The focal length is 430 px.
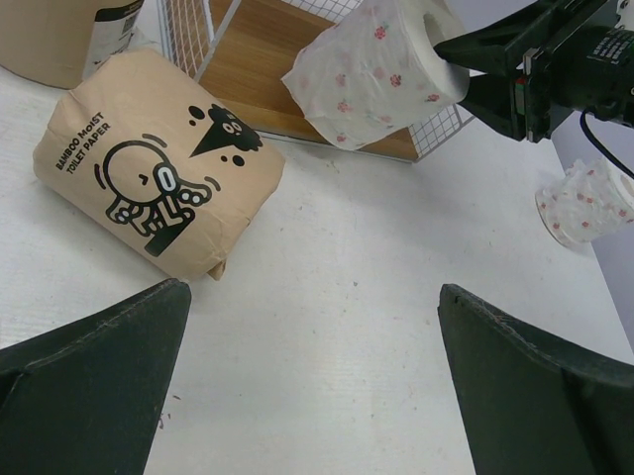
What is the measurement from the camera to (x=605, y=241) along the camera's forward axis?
0.78m

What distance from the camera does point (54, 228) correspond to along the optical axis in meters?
0.27

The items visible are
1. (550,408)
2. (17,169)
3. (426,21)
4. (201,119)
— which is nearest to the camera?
(550,408)

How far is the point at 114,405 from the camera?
0.328 feet

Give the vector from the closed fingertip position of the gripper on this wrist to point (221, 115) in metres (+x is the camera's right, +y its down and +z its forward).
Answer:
(-0.057, -0.093, 0.115)

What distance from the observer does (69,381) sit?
83 mm

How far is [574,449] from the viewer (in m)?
0.07

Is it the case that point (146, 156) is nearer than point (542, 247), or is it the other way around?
point (146, 156)

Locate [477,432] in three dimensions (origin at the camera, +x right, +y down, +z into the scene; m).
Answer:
(0.042, 0.051, 0.109)

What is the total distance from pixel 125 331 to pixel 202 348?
199 millimetres

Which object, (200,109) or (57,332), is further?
(200,109)

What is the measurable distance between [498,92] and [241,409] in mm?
317

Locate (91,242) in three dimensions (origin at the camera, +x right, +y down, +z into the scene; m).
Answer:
(-0.147, 0.004, 0.282)

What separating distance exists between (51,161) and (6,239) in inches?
2.57

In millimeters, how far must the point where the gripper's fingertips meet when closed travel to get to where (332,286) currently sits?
234

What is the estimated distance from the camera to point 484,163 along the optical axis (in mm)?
651

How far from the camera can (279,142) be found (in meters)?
0.42

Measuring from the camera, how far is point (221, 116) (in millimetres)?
264

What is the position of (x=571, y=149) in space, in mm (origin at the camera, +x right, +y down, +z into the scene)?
(524, -181, 867)

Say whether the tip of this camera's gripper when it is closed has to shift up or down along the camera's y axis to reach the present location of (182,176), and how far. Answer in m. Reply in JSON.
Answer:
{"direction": "up", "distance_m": 0.052}

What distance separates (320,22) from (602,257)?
654 millimetres

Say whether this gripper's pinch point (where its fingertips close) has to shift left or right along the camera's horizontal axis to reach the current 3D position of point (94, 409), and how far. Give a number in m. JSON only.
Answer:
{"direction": "left", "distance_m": 0.046}

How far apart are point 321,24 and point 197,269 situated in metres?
0.39

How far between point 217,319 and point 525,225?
52.0 cm

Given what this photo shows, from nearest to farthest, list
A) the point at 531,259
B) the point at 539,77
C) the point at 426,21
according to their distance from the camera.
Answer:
the point at 539,77 < the point at 426,21 < the point at 531,259

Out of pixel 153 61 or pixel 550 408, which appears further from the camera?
pixel 153 61

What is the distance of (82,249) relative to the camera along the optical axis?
0.28 m
